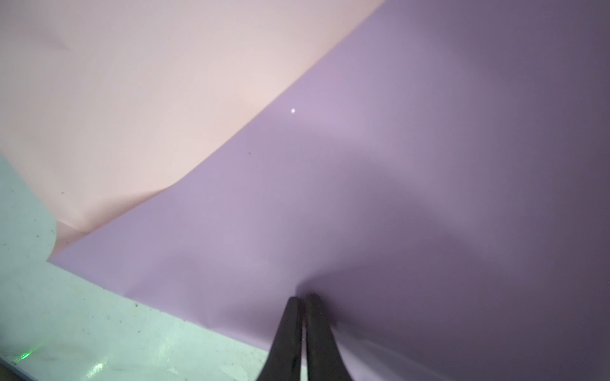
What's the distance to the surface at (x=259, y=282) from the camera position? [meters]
0.103 m
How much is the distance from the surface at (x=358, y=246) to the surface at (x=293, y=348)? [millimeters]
41 mm
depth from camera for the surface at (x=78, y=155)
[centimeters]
10.6 cm
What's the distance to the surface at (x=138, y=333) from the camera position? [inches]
5.3 in
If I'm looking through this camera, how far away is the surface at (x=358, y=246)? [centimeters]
8.7 cm
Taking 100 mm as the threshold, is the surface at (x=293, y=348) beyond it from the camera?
no
